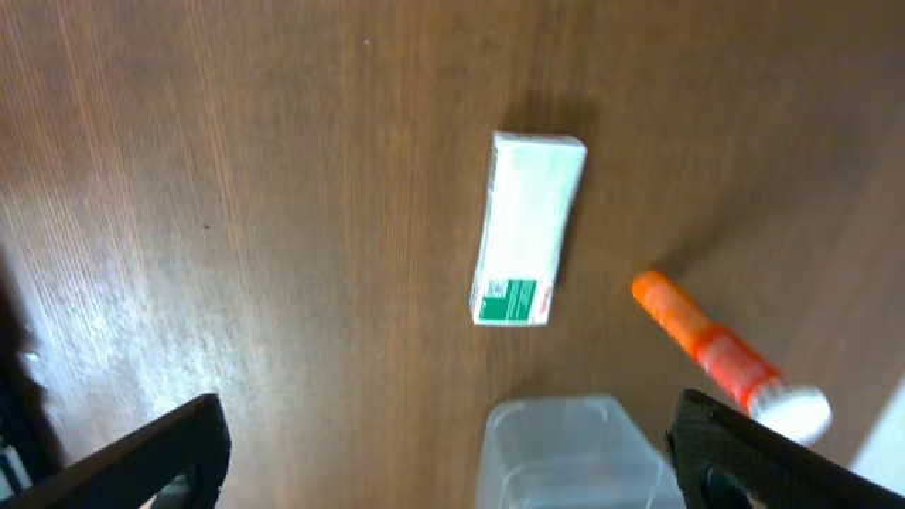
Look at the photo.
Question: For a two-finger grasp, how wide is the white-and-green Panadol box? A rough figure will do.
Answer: 5 centimetres

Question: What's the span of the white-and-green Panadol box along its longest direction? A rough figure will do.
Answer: 12 centimetres

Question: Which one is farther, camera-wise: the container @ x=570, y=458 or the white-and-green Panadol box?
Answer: the container

